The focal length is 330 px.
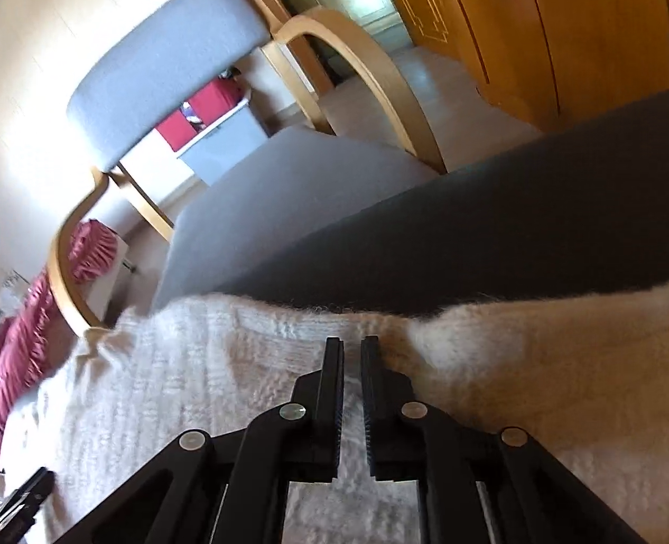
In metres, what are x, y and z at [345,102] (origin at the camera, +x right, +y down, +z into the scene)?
(0.058, -0.997, 1.723)

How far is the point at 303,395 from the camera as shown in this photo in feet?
0.307

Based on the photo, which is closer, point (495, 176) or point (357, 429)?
point (357, 429)

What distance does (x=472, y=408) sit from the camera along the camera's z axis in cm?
10.1

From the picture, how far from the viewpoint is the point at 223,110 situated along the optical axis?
1.538 metres

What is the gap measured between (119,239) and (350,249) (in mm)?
2070

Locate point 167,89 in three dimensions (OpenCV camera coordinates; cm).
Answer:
(-33.0, -35.2, 49.8)

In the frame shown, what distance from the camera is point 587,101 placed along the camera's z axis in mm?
495

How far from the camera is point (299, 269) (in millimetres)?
184

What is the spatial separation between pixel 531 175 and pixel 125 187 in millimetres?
723

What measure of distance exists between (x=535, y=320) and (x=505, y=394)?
1.16 inches

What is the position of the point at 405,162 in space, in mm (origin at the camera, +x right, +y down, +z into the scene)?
(77, -121, 336)

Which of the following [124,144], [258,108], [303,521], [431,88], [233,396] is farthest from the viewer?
[258,108]

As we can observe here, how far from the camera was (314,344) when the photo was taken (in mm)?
144

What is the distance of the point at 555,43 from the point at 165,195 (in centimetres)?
246.4

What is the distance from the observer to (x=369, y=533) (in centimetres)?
9.1

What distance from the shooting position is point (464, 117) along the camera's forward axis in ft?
3.518

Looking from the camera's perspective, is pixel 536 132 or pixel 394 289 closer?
pixel 394 289

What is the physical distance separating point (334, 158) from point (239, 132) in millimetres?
1500

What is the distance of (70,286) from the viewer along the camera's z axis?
1.102 ft

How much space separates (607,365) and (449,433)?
6.9cm

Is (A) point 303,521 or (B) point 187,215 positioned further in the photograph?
(B) point 187,215

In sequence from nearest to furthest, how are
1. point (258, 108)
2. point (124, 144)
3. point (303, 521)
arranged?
point (303, 521) → point (124, 144) → point (258, 108)
